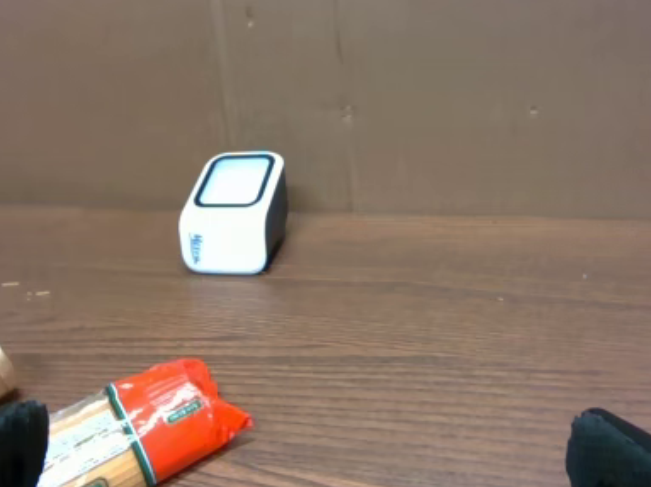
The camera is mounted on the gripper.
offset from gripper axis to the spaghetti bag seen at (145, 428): Left 3.7in / down 6.4in.
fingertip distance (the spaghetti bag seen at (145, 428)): 10.0in.
